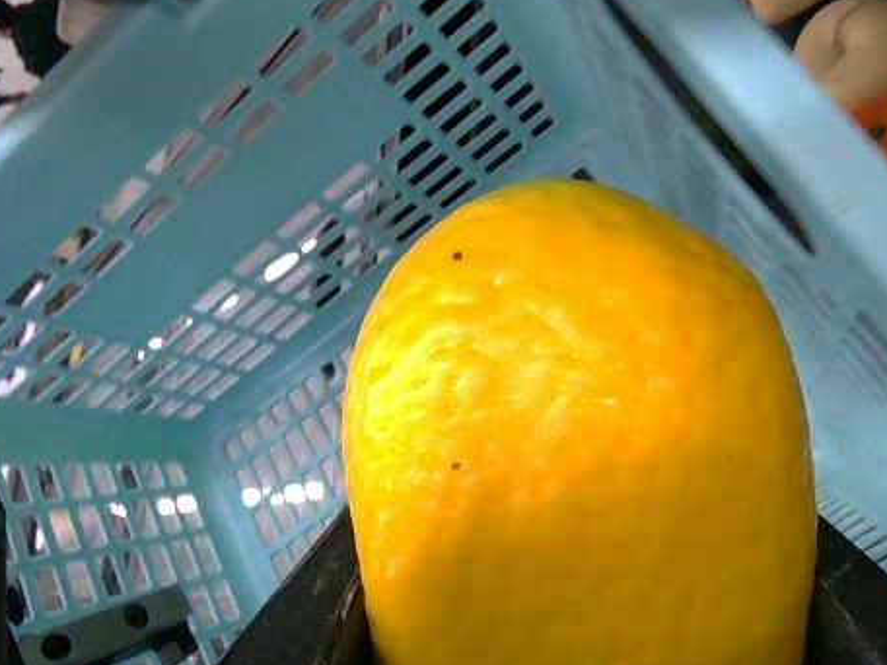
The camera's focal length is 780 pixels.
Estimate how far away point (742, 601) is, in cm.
6.9
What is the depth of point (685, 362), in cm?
6.8
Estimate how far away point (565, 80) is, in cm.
35.6
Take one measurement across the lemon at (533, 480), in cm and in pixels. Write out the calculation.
Actual size ~ 4.5 cm
Opposite edges: (345, 480), (812, 480)
Size in pixels = 812 - 345 = 467 px
